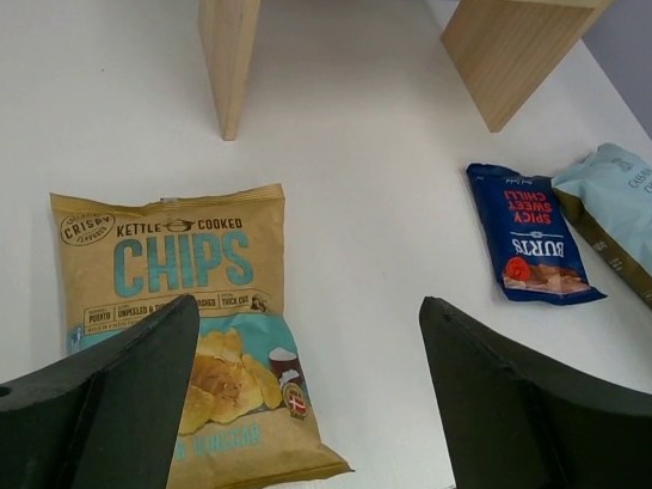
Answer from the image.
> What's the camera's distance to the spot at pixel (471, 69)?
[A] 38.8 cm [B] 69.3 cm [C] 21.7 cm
B
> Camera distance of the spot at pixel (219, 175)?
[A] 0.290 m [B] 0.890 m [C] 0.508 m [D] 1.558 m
C
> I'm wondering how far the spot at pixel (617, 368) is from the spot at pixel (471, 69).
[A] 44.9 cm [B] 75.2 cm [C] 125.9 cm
A
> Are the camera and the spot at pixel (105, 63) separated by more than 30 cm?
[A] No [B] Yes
B
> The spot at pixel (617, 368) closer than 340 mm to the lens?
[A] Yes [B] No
B
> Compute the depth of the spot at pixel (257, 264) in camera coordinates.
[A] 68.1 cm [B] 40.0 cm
B
